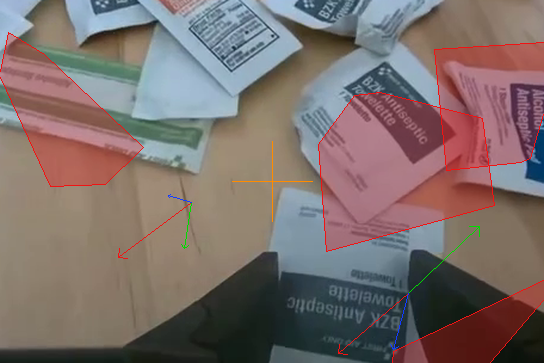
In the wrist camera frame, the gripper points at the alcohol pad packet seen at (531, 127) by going up.
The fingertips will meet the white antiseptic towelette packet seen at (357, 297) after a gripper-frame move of 3 mm to the right, 8 mm down and 4 mm back.
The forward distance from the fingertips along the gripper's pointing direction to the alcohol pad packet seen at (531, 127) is 32 mm.
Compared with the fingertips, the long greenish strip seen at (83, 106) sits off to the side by 88 mm to the left.
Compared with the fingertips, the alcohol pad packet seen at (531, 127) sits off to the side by 63 mm to the right.
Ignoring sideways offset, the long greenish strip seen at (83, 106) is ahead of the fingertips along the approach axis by 37 mm.
